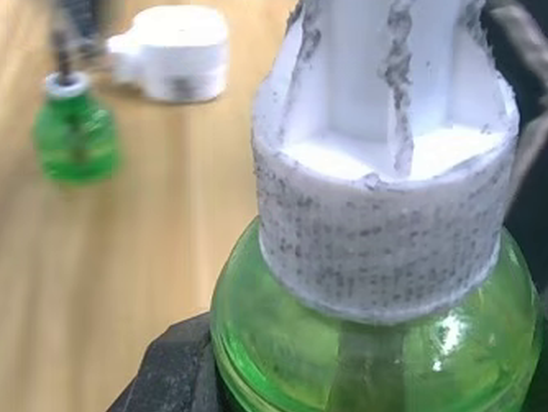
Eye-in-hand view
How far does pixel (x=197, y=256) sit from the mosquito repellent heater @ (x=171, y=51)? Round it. ~0.15 meters.
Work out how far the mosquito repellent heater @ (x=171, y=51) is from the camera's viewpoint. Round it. ~0.41 meters.
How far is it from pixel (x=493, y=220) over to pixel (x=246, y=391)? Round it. ~0.03 meters.
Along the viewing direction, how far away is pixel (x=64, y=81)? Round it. ~0.35 meters.
